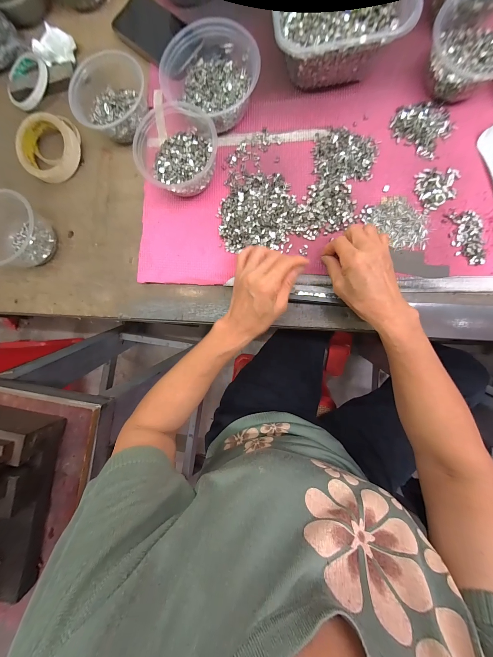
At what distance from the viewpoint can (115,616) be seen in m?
0.152

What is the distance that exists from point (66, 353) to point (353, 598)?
82.3 centimetres

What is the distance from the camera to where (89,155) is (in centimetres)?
41.1

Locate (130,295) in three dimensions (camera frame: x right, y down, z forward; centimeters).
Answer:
(-19.2, -5.6, 39.7)

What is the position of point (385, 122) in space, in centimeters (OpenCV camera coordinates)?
(20.5, -30.6, 35.0)

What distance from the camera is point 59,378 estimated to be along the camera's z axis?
723mm

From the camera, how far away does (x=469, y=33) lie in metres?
0.321

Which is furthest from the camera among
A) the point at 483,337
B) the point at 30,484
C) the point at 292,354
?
the point at 292,354

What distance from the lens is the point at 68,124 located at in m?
0.394

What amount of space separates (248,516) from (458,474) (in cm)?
23.8

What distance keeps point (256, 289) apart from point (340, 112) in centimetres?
32.1

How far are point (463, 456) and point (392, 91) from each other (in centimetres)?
50.2

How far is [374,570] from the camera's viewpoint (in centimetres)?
20.9

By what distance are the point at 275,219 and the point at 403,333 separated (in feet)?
0.758

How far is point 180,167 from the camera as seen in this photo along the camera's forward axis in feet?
1.165

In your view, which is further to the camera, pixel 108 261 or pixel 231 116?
pixel 108 261

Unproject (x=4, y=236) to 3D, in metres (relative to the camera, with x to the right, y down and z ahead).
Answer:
(-0.399, -0.153, 0.395)

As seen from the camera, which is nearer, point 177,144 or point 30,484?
point 177,144

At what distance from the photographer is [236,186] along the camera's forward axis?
36.9 cm

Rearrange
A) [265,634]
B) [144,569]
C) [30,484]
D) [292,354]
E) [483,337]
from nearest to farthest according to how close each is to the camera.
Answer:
1. [265,634]
2. [144,569]
3. [483,337]
4. [30,484]
5. [292,354]

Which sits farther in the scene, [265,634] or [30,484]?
[30,484]

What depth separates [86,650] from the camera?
139 millimetres

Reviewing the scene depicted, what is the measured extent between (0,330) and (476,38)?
1839 millimetres
